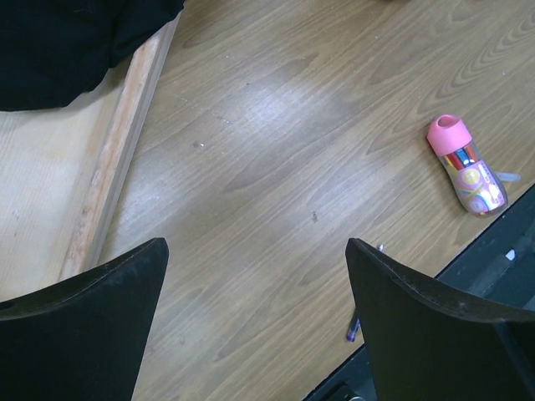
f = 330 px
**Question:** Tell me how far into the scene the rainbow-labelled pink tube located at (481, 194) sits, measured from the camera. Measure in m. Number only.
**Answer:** 0.391

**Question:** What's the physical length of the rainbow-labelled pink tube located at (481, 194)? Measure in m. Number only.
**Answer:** 0.134

